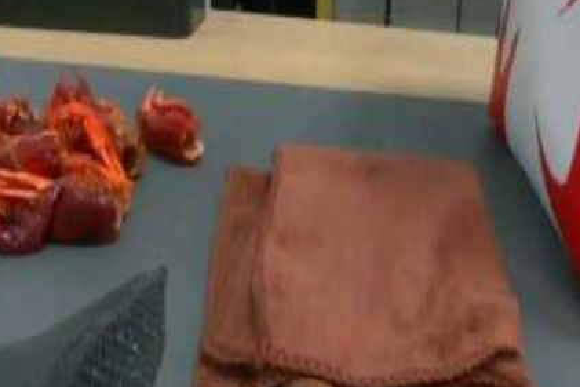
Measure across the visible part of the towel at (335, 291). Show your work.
Actual span ≈ 16.0 cm
Edges: (209, 273), (518, 317)
Span in pixels = √((518 - 209)² + (317 - 273)²) = 312 px
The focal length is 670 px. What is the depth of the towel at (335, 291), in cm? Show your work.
Depth = focal length · actual span / span in pixels = 670 · 16.0 / 312 = 34.4 cm
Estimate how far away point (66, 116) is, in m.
0.407
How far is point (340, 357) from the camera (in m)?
0.300
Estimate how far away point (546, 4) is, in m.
0.406
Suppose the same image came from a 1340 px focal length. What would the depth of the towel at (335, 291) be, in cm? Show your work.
Depth = focal length · actual span / span in pixels = 1340 · 16.0 / 312 = 68.7 cm
